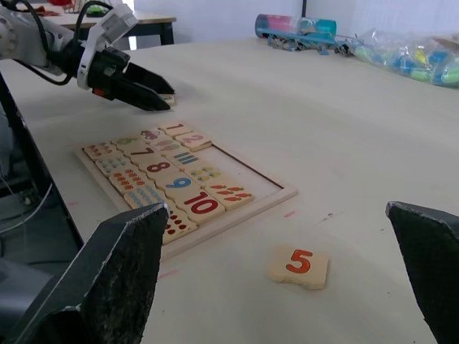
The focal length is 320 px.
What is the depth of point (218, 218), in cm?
23.9
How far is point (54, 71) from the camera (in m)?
0.424
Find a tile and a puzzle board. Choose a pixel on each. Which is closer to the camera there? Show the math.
Tile: pixel (295, 265), depth ≈ 20.0 cm
Puzzle board: pixel (212, 188), depth ≈ 26.8 cm
Compare the depths: 20.0 < 26.8
Closer to the camera: tile
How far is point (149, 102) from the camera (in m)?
0.417
